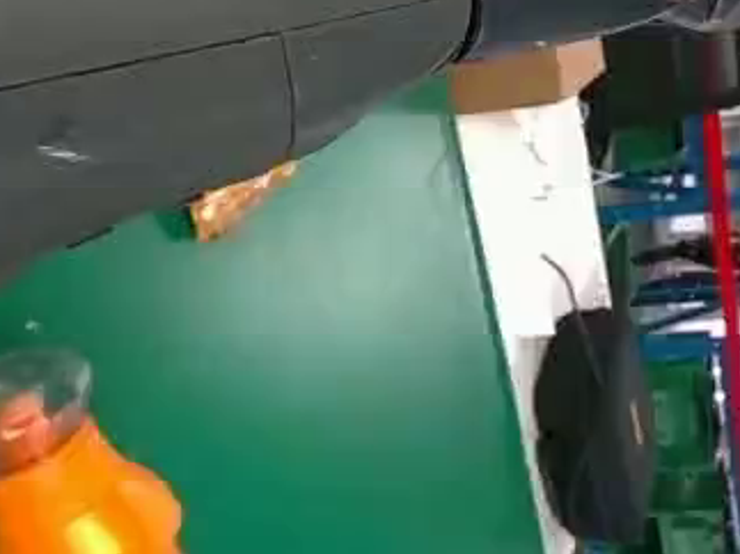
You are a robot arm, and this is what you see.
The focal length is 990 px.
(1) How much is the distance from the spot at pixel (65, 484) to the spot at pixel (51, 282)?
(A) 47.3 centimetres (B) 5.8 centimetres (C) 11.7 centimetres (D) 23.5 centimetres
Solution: C
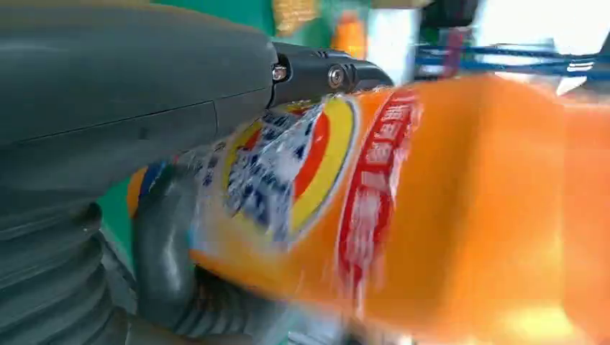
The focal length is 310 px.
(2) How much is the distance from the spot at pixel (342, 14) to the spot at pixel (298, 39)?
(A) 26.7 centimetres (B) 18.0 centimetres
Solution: B
